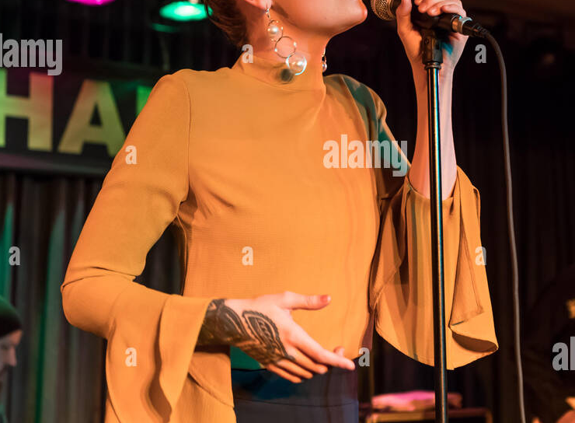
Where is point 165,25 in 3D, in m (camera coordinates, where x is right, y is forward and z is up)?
(-0.47, 3.49, 0.73)

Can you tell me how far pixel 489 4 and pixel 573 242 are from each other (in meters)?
1.12

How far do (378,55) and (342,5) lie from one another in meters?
1.70

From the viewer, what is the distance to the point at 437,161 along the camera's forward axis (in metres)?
1.36

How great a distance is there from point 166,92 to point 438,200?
0.50 meters

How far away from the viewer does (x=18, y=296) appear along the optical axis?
133 inches

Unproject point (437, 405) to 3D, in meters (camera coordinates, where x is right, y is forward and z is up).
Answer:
(0.22, 1.31, -0.29)

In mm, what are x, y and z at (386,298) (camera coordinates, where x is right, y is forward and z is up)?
(174, 1542, -152)

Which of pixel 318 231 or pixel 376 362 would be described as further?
pixel 376 362

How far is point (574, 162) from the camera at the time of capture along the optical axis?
12.7ft

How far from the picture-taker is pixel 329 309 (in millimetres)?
1466

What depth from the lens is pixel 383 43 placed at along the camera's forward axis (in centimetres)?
310

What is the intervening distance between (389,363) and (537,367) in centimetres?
76

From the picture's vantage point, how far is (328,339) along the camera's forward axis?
1.46 m

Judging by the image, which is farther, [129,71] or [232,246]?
[129,71]

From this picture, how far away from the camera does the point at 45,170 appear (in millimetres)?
3395

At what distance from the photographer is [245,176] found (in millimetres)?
1470

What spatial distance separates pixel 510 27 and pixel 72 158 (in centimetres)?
187

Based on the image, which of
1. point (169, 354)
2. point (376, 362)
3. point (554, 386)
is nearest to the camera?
point (169, 354)

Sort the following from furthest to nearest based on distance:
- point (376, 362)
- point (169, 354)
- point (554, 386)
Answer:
point (376, 362), point (554, 386), point (169, 354)

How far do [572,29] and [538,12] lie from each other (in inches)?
8.8

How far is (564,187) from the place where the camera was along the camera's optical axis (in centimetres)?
385

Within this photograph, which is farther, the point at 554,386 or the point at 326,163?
the point at 554,386
